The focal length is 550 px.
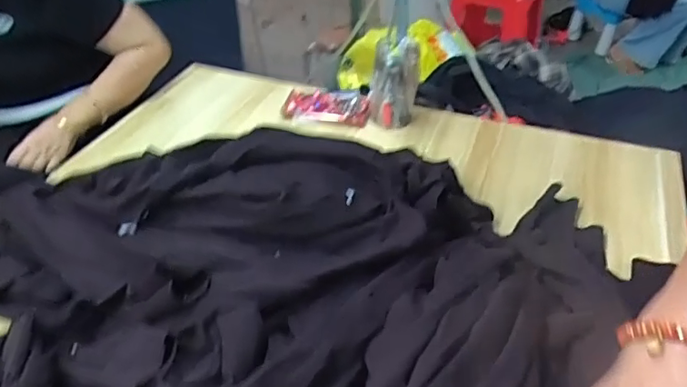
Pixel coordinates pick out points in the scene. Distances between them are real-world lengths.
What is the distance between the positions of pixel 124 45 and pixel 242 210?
60.0 cm

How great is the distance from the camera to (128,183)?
67.4 centimetres

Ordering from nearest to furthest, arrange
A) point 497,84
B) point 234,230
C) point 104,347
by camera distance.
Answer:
point 104,347 → point 234,230 → point 497,84

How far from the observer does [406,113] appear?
1.02 metres

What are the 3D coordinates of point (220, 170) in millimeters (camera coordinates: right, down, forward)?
(-147, -28, 660)

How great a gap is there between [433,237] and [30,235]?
20.78 inches

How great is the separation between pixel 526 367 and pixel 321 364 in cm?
19.0

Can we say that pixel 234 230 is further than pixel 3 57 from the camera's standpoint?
No

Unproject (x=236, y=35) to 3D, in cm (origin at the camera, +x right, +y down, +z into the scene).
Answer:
(-49.4, -72.9, 254.9)

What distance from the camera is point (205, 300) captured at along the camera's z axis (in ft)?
1.90

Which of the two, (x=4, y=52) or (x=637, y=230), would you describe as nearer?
(x=637, y=230)

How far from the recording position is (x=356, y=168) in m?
0.69

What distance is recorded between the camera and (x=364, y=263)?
23.48 inches

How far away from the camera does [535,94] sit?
48.93 inches

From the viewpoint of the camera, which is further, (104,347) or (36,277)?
(36,277)

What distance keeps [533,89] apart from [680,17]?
119.0 centimetres

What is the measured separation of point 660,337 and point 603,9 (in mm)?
2290

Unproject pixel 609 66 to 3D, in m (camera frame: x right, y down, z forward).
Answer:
(1.080, -0.515, 2.240)

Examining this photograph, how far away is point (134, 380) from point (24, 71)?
2.447ft

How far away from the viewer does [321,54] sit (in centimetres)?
136.4

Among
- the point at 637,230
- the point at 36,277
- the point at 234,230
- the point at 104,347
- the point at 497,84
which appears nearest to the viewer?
the point at 104,347

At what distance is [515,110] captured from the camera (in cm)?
120.7

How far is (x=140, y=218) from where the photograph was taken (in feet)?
2.23
